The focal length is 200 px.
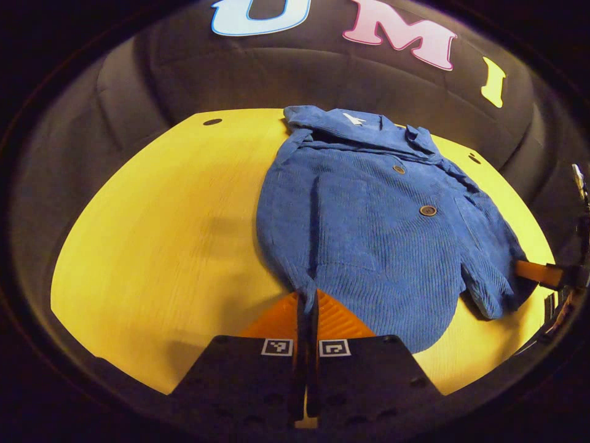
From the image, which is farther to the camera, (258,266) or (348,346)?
(258,266)

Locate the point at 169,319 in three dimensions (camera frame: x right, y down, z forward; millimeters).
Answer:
(-113, 96, 127)

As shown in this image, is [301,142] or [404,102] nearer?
[301,142]

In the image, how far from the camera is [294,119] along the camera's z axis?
328 millimetres

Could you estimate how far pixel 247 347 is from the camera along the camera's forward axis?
68 mm

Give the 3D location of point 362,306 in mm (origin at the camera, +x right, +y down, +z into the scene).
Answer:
(49, 72, 127)

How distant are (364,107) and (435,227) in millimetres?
547

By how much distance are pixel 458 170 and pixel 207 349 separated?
47.4 cm

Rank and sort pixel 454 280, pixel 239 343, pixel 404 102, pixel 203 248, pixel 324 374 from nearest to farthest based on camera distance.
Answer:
pixel 324 374
pixel 239 343
pixel 454 280
pixel 203 248
pixel 404 102

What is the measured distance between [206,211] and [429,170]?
0.37 metres

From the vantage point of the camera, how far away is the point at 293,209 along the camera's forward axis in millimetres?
208

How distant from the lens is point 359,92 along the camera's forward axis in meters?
0.46

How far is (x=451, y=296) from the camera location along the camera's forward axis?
0.383ft

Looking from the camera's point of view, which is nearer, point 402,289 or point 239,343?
point 239,343

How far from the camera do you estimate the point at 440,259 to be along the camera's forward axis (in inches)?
5.61

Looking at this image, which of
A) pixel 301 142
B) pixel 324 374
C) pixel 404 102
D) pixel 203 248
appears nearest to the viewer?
pixel 324 374

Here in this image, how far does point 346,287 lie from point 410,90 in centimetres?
67.1

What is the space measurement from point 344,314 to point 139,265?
20.7 cm

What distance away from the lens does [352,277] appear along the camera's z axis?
142mm

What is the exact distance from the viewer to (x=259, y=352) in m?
0.07

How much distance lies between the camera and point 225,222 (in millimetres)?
204

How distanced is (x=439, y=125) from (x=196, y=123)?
0.80 m

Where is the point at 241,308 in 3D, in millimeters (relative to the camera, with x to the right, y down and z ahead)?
(-45, 80, 142)
